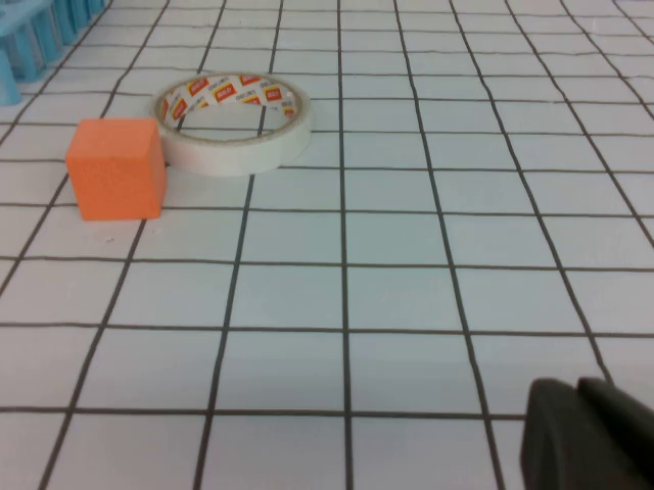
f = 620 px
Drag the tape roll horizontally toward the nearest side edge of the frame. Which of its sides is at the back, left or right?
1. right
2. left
1.
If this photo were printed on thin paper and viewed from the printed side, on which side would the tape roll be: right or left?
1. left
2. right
1.
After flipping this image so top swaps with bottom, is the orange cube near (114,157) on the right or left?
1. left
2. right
1.
